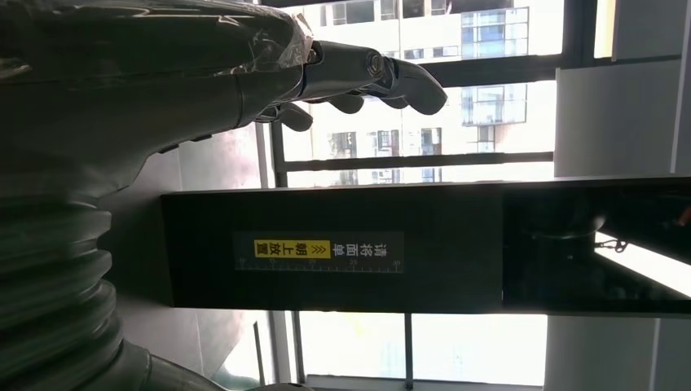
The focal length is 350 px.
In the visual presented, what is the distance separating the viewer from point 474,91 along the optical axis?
8.403 ft

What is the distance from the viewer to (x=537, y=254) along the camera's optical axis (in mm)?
402

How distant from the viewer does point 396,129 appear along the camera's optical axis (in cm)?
271.0

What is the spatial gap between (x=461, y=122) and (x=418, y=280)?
7.906 ft

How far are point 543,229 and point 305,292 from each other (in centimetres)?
29.9

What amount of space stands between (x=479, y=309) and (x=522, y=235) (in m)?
0.10

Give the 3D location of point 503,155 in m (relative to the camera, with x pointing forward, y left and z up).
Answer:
(2.572, -1.149, 0.300)

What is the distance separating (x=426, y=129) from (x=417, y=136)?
3.21 inches

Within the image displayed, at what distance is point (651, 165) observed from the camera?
2245 millimetres

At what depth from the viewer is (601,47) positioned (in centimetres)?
232.2

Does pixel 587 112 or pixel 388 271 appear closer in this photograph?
pixel 388 271

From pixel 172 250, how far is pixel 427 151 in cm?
239.9

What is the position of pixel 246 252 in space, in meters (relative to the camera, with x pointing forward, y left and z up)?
(0.474, 0.134, -0.074)

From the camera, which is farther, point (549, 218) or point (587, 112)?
point (587, 112)

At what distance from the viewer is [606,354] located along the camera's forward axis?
7.762 ft

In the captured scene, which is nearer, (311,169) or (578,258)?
(578,258)

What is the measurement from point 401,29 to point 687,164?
6.540 ft

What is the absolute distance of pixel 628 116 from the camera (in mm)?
2251

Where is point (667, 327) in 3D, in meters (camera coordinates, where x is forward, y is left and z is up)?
(2.175, -2.003, -0.817)

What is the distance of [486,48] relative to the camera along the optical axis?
2472mm

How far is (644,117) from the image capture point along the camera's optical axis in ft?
7.31
